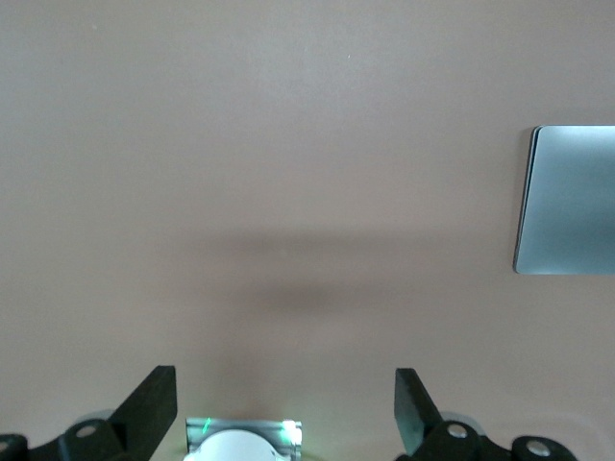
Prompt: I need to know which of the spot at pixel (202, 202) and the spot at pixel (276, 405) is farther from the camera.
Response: The spot at pixel (276, 405) is deeper.

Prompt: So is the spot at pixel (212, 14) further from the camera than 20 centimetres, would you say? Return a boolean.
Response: True

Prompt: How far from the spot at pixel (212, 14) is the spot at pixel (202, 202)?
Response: About 24.2 centimetres, straight-line.

